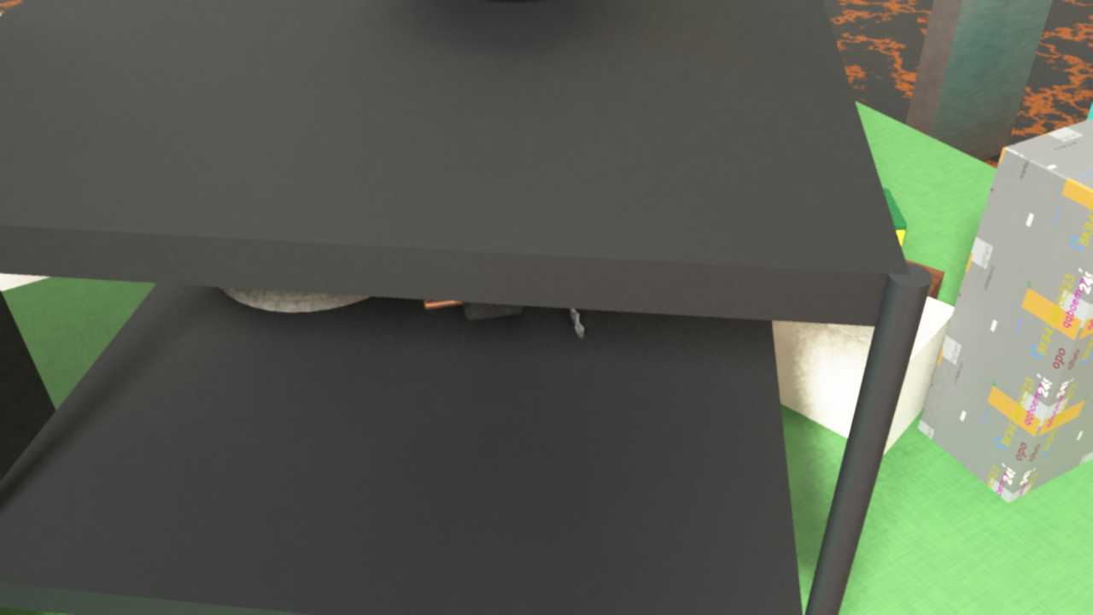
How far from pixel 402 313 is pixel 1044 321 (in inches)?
12.71

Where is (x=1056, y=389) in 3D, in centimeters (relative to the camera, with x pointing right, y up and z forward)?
(26.4, -4.3, 48.2)

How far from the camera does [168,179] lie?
0.235 m

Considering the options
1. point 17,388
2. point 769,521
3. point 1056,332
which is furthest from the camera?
point 17,388

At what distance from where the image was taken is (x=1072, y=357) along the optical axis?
0.470 m

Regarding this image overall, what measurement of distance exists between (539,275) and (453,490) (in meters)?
0.156

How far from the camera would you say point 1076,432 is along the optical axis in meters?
0.526

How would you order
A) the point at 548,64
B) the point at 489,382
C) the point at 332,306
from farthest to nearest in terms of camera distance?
1. the point at 332,306
2. the point at 489,382
3. the point at 548,64

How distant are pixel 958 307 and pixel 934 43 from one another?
164.4 centimetres

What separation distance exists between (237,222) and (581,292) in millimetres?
82

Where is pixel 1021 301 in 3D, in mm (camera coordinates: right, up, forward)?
(246, 3, 484)

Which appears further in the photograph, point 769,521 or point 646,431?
point 646,431

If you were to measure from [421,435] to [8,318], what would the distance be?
0.274 metres

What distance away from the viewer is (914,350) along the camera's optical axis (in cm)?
52.6

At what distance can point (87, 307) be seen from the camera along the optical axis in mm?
703

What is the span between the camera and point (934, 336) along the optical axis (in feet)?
1.773

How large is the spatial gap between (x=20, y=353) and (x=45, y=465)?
0.593 feet

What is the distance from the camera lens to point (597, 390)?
0.383 metres

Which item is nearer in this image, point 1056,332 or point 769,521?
point 769,521

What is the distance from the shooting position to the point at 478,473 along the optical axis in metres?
0.348

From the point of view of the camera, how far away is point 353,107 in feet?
0.877

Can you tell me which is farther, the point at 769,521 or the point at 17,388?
the point at 17,388

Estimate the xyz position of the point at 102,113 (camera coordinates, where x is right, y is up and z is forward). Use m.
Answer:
(-0.127, 0.056, 0.268)
